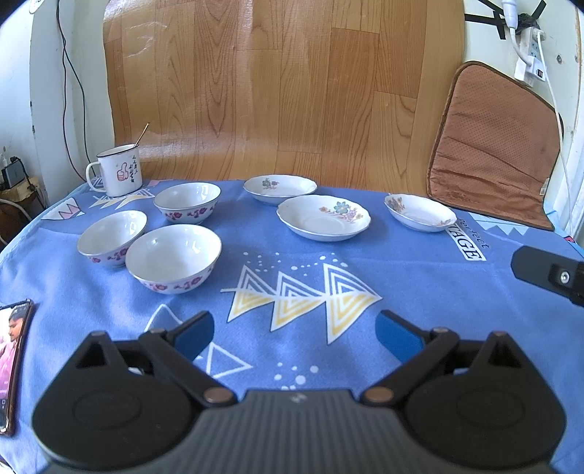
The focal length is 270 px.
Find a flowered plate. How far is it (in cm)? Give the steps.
Location: (317, 218)
Opposite edges: (278, 216), (370, 221)
Size in the image = √((370 - 278)² + (221 - 216)²) = 92 px
Physical size ≈ 11.4 cm
Depth = focal length × physical size / size in the image = 270 × 11.4 / 92 = 33.5 cm
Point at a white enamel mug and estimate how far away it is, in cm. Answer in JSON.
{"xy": [118, 163], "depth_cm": 40.0}
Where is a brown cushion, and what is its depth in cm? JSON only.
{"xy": [497, 142], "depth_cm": 43.1}
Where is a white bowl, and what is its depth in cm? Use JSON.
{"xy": [173, 259], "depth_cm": 25.3}
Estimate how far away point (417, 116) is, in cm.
45.3
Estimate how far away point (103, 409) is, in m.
0.043
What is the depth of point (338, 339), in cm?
20.5
